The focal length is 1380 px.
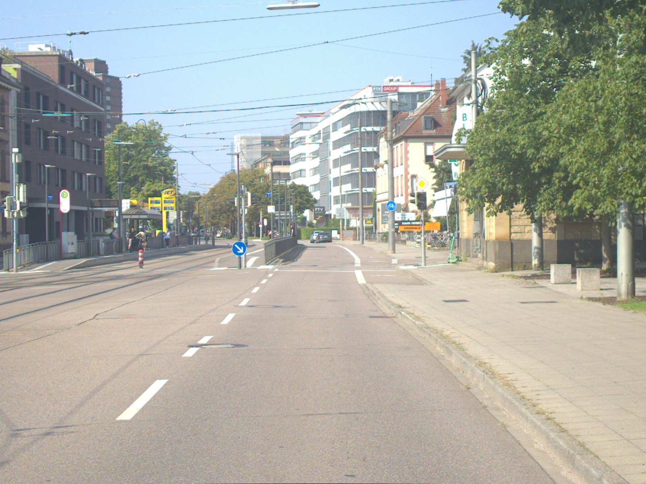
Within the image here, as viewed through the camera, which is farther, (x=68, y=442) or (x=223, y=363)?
(x=223, y=363)

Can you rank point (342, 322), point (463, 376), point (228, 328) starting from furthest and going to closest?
1. point (342, 322)
2. point (228, 328)
3. point (463, 376)

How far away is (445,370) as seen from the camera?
50.0 ft

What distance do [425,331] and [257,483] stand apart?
43.8 feet

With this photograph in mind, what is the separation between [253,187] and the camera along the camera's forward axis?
5748 centimetres

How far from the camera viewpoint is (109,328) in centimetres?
2227

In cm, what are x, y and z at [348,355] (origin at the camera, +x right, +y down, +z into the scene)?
(32, 139, 1706)

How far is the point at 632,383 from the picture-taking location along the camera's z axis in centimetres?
1236

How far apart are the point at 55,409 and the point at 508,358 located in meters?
5.56

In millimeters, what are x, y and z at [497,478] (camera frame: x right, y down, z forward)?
(1082, 1456, 8591)

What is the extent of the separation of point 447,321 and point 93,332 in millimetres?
5566

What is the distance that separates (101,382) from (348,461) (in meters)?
5.26

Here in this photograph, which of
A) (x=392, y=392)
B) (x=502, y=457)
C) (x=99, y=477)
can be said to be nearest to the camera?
(x=99, y=477)

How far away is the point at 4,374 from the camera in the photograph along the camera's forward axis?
48.8ft

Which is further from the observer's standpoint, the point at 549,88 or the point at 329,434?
the point at 549,88

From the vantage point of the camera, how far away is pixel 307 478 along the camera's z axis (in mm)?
8507

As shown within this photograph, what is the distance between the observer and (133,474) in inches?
336

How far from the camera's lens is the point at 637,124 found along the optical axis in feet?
85.5

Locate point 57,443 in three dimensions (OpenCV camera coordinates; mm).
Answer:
(-1893, 1427, 9864)

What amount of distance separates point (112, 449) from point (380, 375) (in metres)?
5.52

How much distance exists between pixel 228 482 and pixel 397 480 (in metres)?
1.05

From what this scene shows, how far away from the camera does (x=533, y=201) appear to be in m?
45.6
